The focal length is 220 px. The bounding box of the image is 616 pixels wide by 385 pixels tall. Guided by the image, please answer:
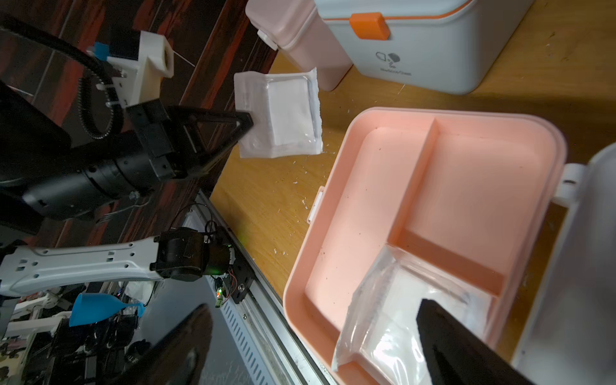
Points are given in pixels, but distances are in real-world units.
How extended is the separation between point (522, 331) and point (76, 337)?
1044 mm

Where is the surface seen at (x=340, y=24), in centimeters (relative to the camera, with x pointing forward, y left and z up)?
(29.3, -3.8, 21.1)

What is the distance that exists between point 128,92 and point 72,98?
17.30 inches

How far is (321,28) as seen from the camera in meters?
0.353

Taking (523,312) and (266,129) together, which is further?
(266,129)

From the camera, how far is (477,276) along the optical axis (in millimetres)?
150

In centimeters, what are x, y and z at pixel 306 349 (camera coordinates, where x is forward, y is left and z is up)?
(33.3, 0.8, -22.9)

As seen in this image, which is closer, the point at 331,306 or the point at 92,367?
the point at 331,306

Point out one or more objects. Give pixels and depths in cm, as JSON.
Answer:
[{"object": "open kit", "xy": [367, 216], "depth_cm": 21.7}]

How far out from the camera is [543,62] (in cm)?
24.4

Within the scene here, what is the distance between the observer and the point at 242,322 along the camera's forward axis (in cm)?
43.0

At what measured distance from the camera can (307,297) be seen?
9.29 inches

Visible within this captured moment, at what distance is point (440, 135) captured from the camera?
0.189 metres

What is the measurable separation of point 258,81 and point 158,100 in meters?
0.103

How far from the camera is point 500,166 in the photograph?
15.8 centimetres

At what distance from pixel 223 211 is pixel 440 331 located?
0.590 meters

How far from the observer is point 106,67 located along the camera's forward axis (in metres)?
0.205

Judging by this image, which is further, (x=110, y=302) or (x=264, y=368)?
(x=110, y=302)
